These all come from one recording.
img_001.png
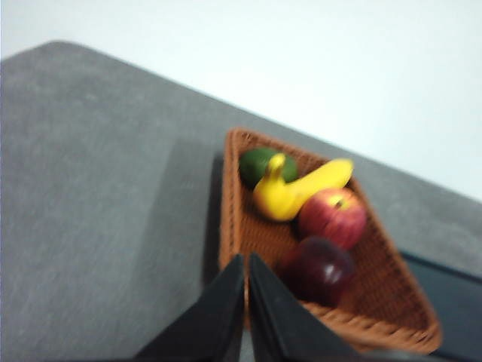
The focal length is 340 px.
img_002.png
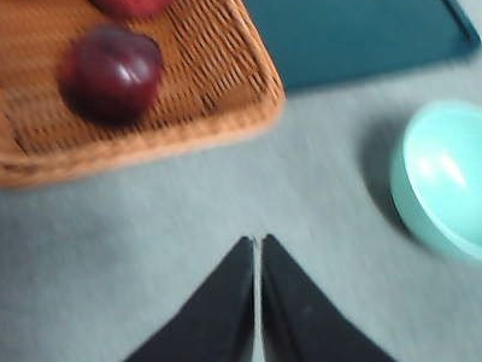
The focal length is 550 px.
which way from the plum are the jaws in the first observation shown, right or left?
left
